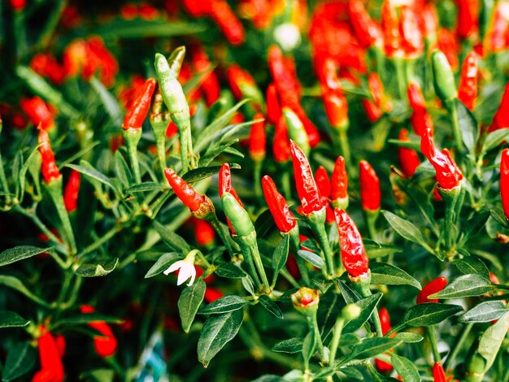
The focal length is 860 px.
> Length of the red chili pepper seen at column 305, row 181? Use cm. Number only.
3.2
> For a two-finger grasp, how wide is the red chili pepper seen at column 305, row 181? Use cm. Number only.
0.8
